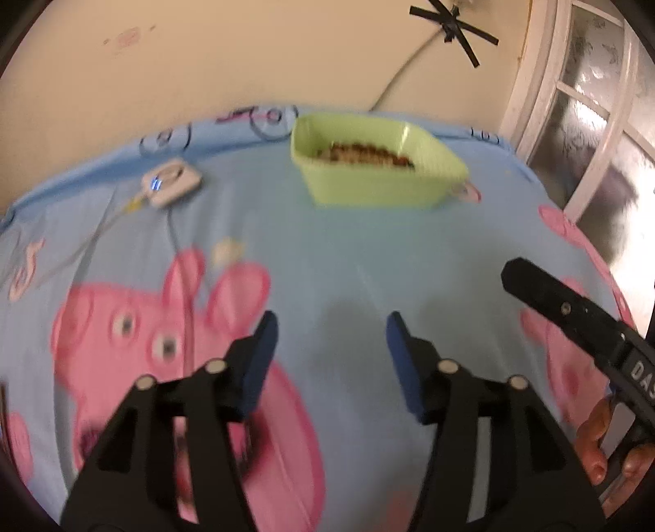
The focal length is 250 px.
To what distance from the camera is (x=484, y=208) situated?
0.272 m

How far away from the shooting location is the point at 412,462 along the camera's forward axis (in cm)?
10.0

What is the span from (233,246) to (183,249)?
1.81 inches

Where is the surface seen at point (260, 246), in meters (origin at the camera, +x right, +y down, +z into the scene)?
(-0.055, -0.011, 0.195)

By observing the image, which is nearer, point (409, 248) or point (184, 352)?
point (184, 352)

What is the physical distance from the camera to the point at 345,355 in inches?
5.65

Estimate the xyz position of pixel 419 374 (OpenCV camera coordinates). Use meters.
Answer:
(0.030, 0.038, 0.074)

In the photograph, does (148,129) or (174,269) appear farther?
(148,129)

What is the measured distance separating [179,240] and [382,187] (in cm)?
18.3

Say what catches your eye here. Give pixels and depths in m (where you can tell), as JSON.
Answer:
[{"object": "sheet", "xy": [328, 254], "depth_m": 0.196}, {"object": "light green bin", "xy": [379, 172], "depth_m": 0.194}, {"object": "white-framed window", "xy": [594, 102]}]

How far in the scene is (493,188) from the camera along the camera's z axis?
1.036 ft

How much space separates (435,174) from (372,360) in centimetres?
16.1

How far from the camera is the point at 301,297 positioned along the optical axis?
168mm

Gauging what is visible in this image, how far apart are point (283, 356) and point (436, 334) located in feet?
0.332

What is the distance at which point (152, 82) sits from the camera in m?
0.215

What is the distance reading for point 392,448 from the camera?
106 millimetres

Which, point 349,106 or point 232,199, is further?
point 349,106

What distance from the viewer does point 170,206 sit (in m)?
0.218
